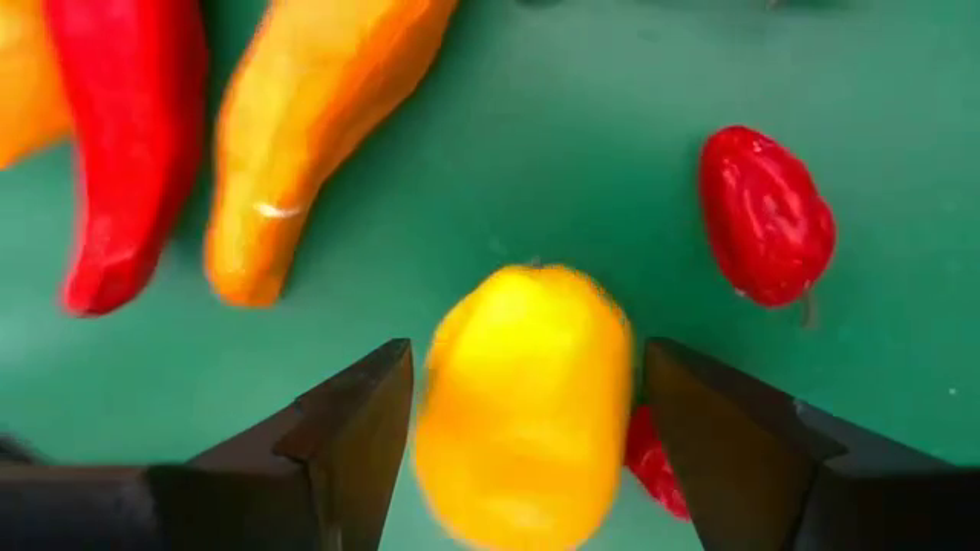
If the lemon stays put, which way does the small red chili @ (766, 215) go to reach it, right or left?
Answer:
Left.
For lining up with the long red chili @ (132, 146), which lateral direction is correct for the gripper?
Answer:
Left.
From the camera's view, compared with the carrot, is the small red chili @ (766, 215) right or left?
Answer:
Right.
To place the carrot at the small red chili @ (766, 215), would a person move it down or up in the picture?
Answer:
Down.
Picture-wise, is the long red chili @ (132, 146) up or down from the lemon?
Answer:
Up.
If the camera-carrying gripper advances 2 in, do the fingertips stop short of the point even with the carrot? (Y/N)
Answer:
N.
